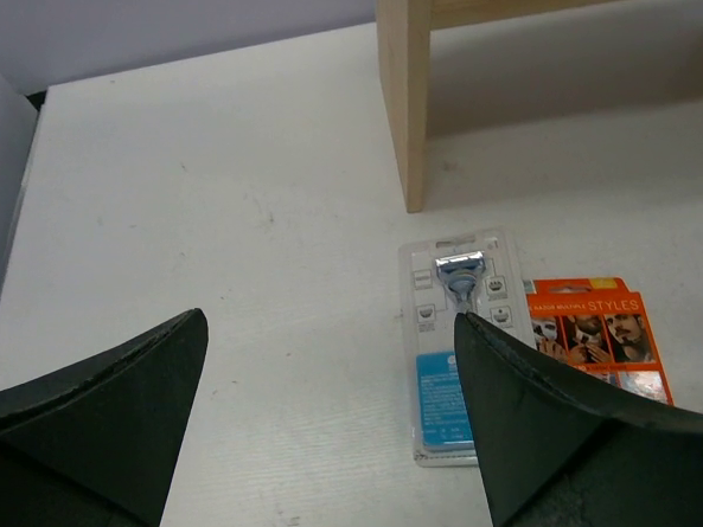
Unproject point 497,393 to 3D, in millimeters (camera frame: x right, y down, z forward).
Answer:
(34, 30, 108)

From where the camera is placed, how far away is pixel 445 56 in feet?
1.859

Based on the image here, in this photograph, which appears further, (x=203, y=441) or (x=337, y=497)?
(x=203, y=441)

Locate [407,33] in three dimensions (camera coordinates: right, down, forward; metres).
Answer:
(0.035, -0.145, 0.294)

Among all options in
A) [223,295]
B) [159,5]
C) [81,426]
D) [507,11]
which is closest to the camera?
[81,426]

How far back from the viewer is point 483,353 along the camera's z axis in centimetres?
11.9

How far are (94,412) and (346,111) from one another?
49.9cm

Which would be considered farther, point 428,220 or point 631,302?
point 428,220

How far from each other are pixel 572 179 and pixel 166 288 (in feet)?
1.360

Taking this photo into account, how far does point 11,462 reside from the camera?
0.209 ft

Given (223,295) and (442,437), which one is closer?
(442,437)

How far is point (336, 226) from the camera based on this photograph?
0.466 metres

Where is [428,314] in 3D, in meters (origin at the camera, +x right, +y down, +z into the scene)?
(0.067, 0.044, 0.405)

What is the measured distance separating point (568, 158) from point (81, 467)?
0.499 m

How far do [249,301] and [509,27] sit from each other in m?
0.462

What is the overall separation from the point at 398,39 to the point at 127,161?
36.2 centimetres

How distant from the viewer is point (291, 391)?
1.288 feet

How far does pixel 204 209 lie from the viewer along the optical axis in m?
0.494

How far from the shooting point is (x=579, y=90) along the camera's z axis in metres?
0.518

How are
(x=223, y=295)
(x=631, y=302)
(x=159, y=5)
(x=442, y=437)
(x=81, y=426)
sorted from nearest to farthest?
(x=81, y=426) → (x=442, y=437) → (x=631, y=302) → (x=223, y=295) → (x=159, y=5)

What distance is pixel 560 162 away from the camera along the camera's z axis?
1.556 ft

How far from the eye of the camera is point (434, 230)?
452mm

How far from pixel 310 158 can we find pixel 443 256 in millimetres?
190
